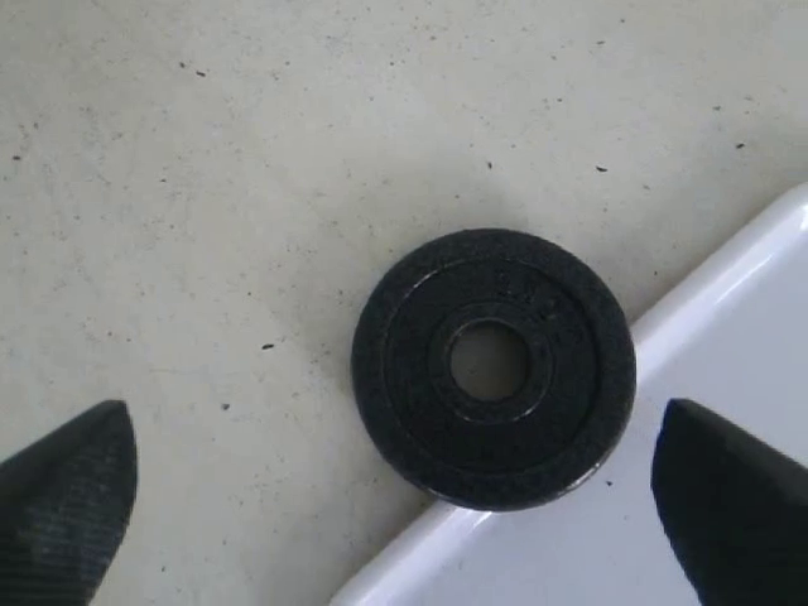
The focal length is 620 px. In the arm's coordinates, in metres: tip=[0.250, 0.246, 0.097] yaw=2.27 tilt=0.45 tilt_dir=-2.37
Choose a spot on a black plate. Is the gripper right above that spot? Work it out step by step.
Black plate: pixel (417, 380)
Spot straight below the gripper: (403, 398)
Offset right in the picture ≈ 0.004 m
Offset up in the picture ≈ 0.006 m
Picture right, in the arm's axes = (cos(yaw), sin(yaw)) = (cos(2.27), sin(2.27)) = (-0.644, 0.765)
Picture up, in the arm's axes = (-sin(yaw), cos(yaw)) = (-0.765, -0.644)
Move = offset right × picture right + offset up × picture up = 0.004 × (-0.644, 0.765) + 0.006 × (-0.765, -0.644) = (-0.007, -0.001) m
Target = tip + move = (0.250, 0.246) + (-0.007, -0.001) = (0.243, 0.245) m
Distance to move = √((-0.007)² + (-0.001)²) = 0.007 m
Lined up (within 0.02 m)? 0.007 < 0.02, so yes
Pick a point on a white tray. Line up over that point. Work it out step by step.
White tray: pixel (606, 544)
Spot straight below the gripper: (403, 398)
Offset right in the picture ≈ 0.069 m
Offset up in the picture ≈ -0.049 m
Picture right, in the arm's axes = (cos(yaw), sin(yaw)) = (cos(2.27), sin(2.27)) = (-0.644, 0.765)
Picture up, in the arm's axes = (-sin(yaw), cos(yaw)) = (-0.765, -0.644)
Move = offset right × picture right + offset up × picture up = 0.069 × (-0.644, 0.765) + (-0.049) × (-0.765, -0.644) = (-0.007, 0.084) m
Target = tip + move = (0.250, 0.246) + (-0.007, 0.084) = (0.243, 0.330) m
Distance to move = √((-0.007)² + 0.084²) = 0.084 m
Lined up already (within 0.02 m)? 0.084 ≥ 0.02, so no
